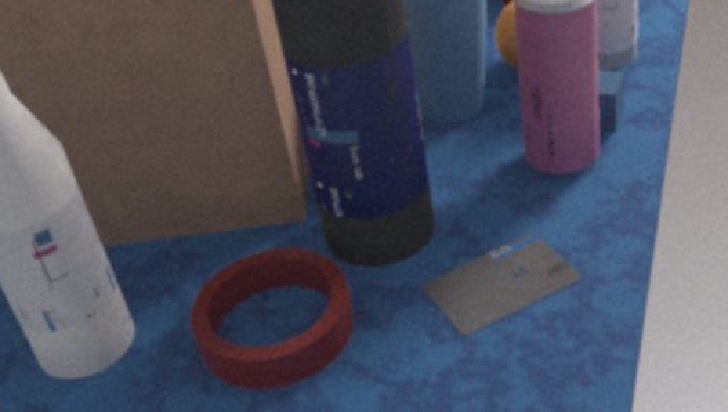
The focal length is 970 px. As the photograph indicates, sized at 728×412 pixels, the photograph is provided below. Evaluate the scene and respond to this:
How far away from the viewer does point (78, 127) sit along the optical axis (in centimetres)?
63.4

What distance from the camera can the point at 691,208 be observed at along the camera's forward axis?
6.531ft

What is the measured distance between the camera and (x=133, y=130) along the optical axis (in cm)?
63.5

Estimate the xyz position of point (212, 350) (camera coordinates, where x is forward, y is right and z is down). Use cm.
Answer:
(56.0, -8.7, 8.2)

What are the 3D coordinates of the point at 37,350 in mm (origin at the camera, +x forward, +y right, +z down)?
(588, -194, 86)

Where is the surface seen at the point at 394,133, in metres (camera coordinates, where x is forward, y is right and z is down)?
(0.576, 0.018, -0.043)

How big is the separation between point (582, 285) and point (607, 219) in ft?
0.216

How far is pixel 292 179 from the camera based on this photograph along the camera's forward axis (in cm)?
66.0

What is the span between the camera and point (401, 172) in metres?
0.594

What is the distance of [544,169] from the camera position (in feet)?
2.213

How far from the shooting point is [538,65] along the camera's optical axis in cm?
62.4

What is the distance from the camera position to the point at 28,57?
60.2 cm

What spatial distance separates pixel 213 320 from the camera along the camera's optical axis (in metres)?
0.599
